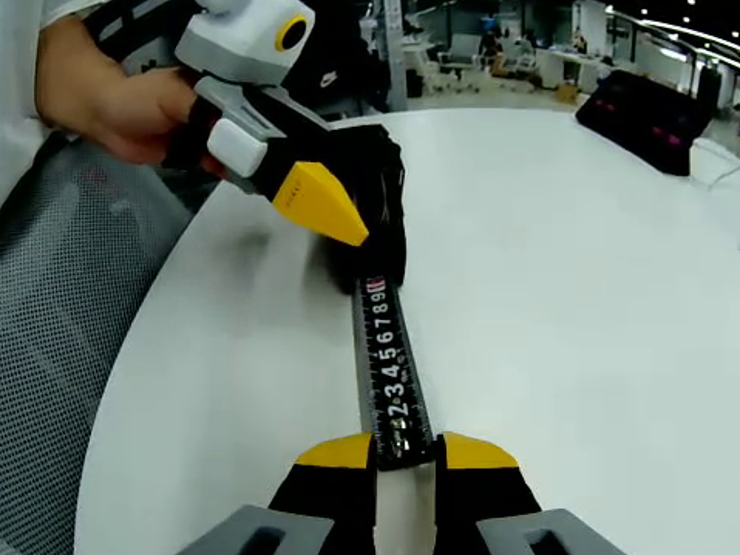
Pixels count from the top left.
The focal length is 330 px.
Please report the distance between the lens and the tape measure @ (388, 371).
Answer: Around 13.3 centimetres
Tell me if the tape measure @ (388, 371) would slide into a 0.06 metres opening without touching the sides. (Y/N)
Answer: Y
